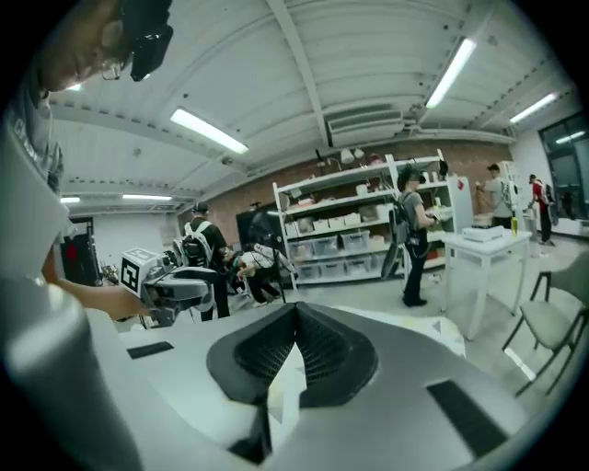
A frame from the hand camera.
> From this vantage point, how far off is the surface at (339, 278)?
2220 millimeters.
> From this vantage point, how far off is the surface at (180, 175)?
2577 millimeters.
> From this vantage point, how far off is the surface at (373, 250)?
2015 millimeters.
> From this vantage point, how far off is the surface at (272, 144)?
2541 millimeters.
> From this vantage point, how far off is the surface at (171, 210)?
3953 millimeters.
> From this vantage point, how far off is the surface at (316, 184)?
2361 millimeters.
